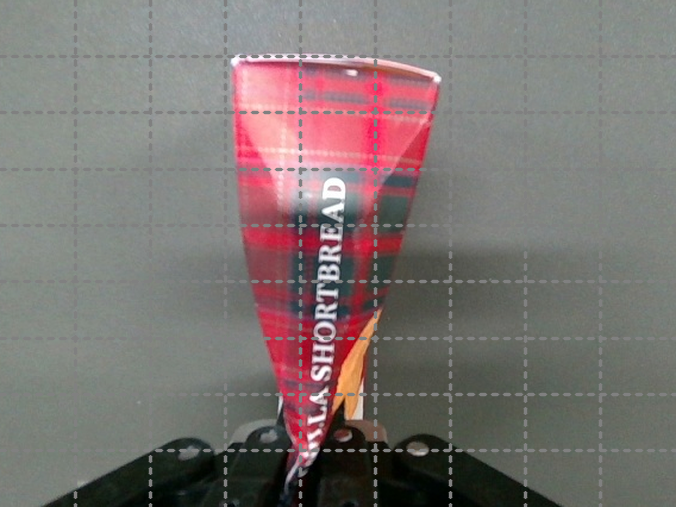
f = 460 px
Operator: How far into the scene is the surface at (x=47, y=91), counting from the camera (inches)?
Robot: 7.6 in
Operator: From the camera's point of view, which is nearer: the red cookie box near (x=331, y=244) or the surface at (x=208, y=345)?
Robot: the red cookie box near (x=331, y=244)
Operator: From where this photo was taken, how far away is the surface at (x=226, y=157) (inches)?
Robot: 7.9 in
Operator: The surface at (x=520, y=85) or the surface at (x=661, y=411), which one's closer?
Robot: the surface at (x=520, y=85)
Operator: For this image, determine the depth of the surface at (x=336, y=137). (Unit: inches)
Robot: 3.4 in
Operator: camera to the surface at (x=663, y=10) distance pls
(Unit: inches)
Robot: 7.3 in
